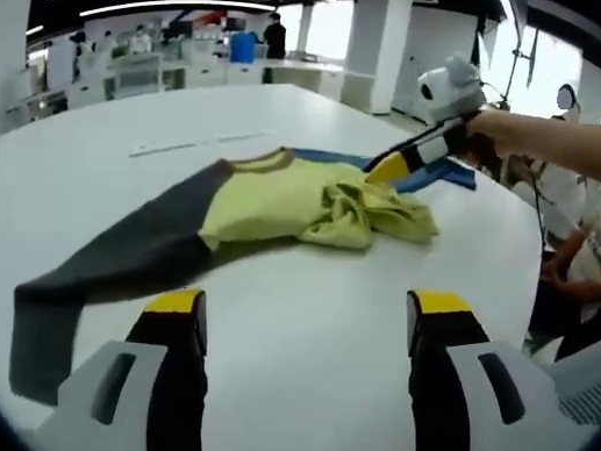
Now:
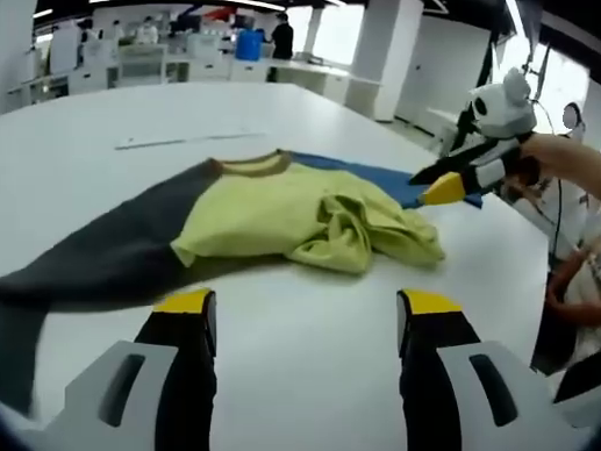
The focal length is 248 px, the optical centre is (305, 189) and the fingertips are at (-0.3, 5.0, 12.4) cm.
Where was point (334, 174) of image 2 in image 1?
[334, 166]
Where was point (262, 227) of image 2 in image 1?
[274, 214]
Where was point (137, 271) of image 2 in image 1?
[167, 259]
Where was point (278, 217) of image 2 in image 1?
[288, 205]
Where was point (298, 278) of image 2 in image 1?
[308, 256]
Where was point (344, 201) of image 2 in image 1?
[345, 188]
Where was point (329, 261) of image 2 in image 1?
[335, 239]
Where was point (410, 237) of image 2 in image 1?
[405, 216]
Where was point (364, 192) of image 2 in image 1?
[362, 180]
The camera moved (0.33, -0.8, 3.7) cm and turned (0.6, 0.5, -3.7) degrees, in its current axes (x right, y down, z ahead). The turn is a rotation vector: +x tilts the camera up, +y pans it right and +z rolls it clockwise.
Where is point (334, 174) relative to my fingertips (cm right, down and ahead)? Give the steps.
Match in image 1: (334, 166)
Lens distortion: small
Corrected for the turn = (334, 166) rotated by (-0.6, -0.5, 3.7) degrees = (333, 170)
Parallax in y = 170 - 174 = -4 px, too small to triangulate
Estimated depth ≈ 37.0 cm
Right of the camera = (x - centre x) × depth / focal length = (334 - 305) × 37.0 / 248 = 4.3 cm
Down from the camera = (y - centre y) × depth / focal length = (174 - 189) × 37.0 / 248 = -2.2 cm
From the fingertips = (right, down, depth) - fingertips = (4.3, -2.2, 37.0) - (-0.3, 5.0, 12.4) = (4.6, -7.2, 24.6) cm
Between the fingers? no
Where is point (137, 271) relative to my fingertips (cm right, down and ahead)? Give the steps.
Match in image 1: (167, 259)
Lens distortion: too large to triangulate
Estimated depth ≈ 15.9 cm
Right of the camera ≈ -13.6 cm
Down from the camera ≈ 6.6 cm
From the fingertips = (right, down, depth) - fingertips = (-13.6, 6.6, 15.9) - (-0.3, 5.0, 12.4) = (-13.3, 1.6, 3.5) cm
Between the fingers? no
